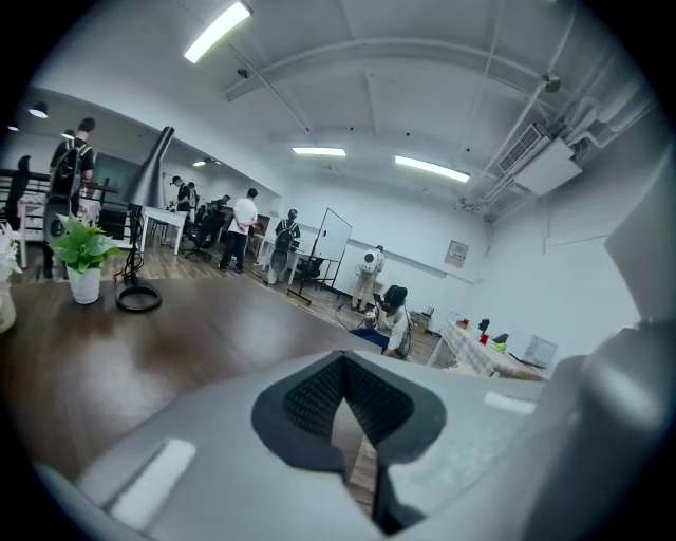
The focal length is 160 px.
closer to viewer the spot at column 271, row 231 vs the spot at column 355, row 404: spot at column 355, row 404
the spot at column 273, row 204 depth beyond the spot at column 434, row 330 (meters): 1.31
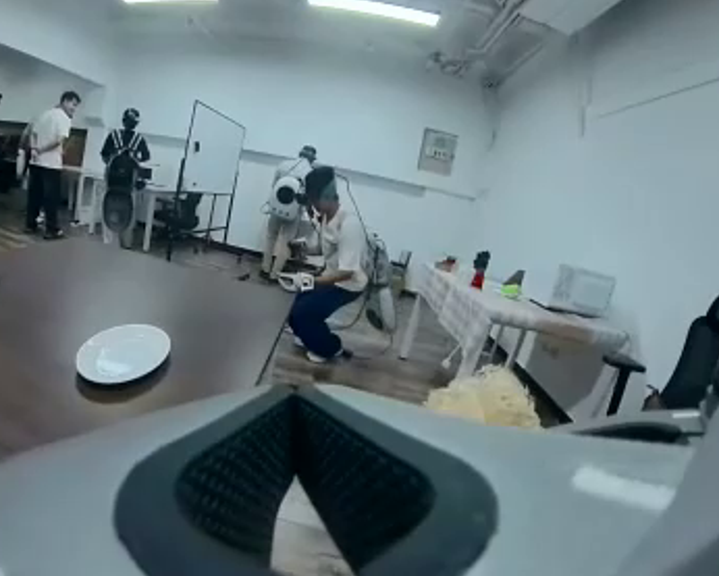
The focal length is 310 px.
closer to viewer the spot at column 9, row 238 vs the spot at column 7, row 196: spot at column 9, row 238
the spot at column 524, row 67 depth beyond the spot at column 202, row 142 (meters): 0.47
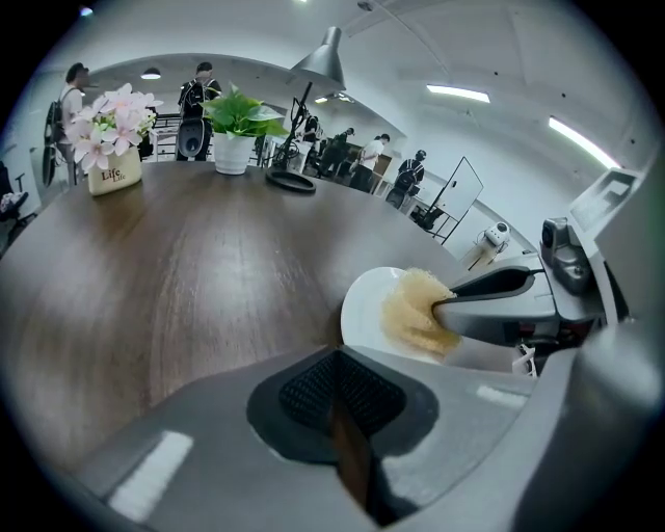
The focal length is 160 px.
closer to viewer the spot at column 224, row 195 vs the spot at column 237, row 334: spot at column 237, row 334
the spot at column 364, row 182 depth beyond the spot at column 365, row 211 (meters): 2.80
